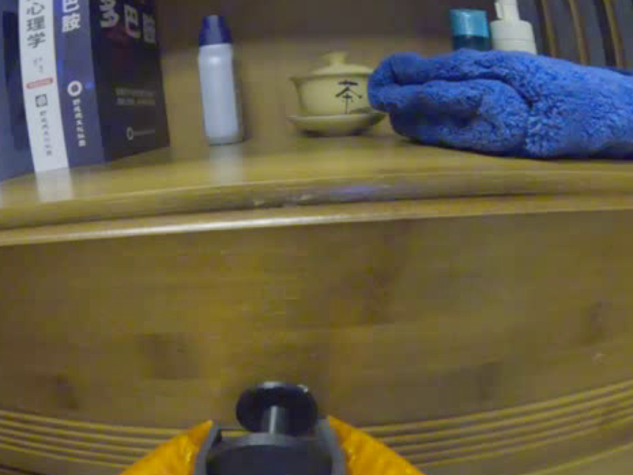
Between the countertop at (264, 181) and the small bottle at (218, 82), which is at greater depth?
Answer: The small bottle.
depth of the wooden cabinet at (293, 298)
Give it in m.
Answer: 0.132 meters.
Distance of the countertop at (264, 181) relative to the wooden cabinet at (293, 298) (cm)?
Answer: 4.2 centimeters.
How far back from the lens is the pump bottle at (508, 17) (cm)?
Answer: 34.8 centimeters.
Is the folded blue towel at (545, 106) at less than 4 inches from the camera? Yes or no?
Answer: No.
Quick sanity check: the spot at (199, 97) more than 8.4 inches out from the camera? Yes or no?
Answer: Yes.
